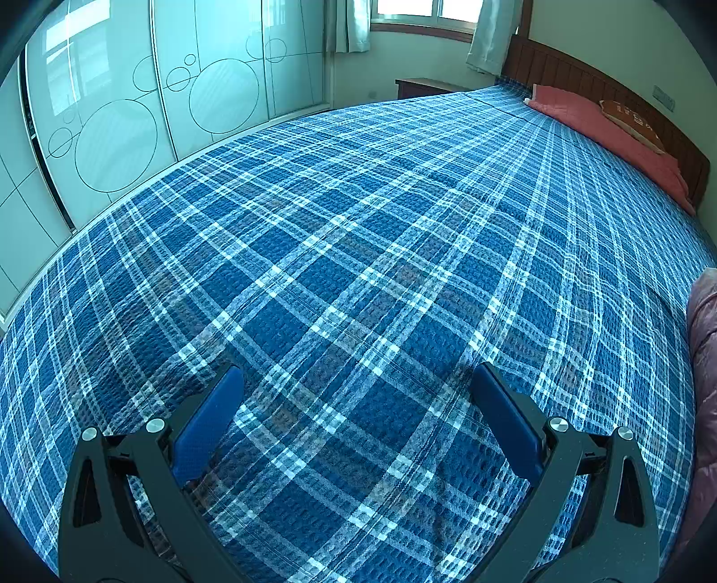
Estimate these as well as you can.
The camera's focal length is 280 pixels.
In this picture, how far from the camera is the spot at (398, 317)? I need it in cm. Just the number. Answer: 11.8
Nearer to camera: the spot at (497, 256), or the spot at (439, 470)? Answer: spot at (439, 470)
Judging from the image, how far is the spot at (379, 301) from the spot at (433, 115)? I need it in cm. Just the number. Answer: 39.3
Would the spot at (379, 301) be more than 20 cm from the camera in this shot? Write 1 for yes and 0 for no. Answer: 0
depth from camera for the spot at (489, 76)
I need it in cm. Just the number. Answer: 109.0
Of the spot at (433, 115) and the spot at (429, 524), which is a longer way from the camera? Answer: spot at (433, 115)
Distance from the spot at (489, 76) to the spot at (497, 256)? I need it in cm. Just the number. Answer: 167.4
